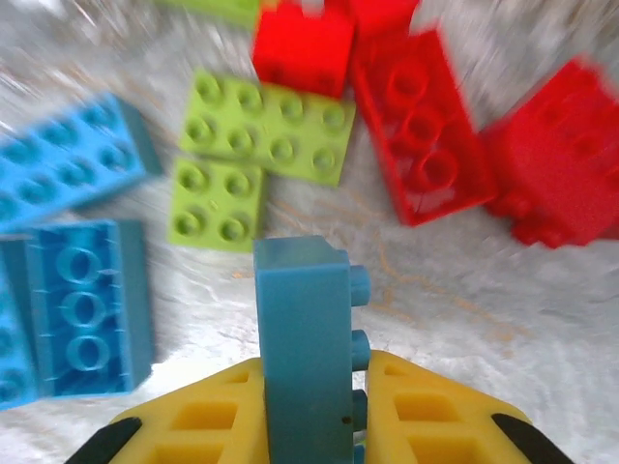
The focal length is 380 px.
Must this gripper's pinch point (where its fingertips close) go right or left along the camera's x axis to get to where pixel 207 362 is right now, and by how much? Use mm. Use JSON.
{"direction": "left", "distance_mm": 44}

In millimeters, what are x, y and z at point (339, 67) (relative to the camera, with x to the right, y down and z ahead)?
(9, -54, 122)

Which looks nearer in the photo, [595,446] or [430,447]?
[430,447]

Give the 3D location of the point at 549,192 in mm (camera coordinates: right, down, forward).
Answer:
(78, -13, 123)

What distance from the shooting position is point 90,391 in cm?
13.5

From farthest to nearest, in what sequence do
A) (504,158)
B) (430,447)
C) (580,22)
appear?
(580,22) > (504,158) > (430,447)

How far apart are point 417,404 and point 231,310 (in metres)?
0.101

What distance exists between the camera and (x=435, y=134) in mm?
131

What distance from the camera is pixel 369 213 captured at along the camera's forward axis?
0.154m

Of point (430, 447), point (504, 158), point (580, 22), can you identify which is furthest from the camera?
point (580, 22)

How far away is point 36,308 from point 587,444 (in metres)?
0.230

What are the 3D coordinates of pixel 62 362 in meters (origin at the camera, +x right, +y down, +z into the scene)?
(-0.091, 0.048, 0.137)

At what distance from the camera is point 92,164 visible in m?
0.137

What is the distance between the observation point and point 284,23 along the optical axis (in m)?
0.122

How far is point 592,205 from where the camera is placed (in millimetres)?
123

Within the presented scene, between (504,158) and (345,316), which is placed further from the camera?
(504,158)

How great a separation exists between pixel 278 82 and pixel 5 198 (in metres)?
0.110

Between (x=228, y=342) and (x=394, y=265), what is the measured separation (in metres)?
0.076

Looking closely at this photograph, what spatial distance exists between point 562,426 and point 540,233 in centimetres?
8.6

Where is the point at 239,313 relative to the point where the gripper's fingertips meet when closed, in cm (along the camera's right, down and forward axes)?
(-3.1, -0.2, 6.3)

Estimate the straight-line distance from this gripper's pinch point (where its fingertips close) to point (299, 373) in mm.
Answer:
20

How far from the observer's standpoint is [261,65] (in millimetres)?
125

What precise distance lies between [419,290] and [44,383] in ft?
0.491

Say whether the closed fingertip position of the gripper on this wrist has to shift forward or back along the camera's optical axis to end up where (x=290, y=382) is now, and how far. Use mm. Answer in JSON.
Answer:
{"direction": "back", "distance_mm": 18}

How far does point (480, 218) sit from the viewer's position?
0.153 m

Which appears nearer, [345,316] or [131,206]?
[345,316]

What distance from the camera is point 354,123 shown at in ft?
0.500
